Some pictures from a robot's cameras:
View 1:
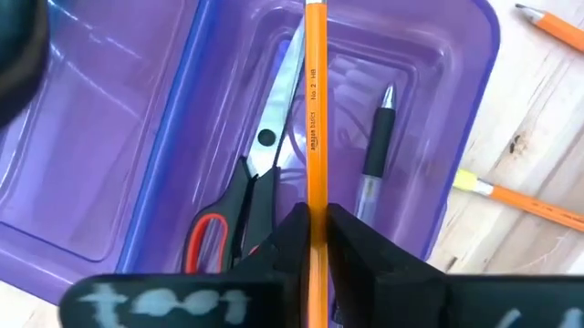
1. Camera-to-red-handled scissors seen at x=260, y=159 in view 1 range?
approximately 17.0 centimeters
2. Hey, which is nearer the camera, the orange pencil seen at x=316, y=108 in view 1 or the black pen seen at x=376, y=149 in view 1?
the orange pencil
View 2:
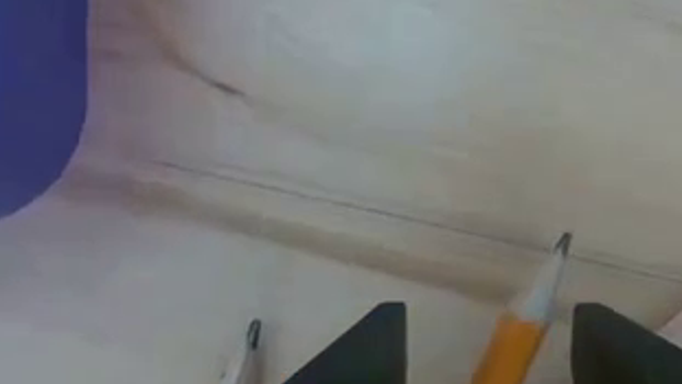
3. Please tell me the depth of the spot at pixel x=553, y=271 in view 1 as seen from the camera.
approximately 15.1 centimeters
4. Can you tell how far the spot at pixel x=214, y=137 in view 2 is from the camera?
approximately 12.9 centimeters
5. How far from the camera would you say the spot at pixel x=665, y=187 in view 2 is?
approximately 11.6 centimeters
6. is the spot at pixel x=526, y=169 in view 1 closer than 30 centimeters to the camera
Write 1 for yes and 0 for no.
1
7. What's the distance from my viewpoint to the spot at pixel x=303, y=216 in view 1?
approximately 9.3 centimeters
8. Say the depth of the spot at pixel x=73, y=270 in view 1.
approximately 17.4 centimeters
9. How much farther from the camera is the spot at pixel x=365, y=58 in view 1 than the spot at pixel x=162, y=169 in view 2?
3.6 centimeters
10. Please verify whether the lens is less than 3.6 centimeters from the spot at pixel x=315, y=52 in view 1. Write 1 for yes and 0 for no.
0
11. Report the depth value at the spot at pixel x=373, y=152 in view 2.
approximately 12.5 centimeters
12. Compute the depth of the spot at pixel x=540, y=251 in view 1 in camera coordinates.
approximately 15.2 centimeters
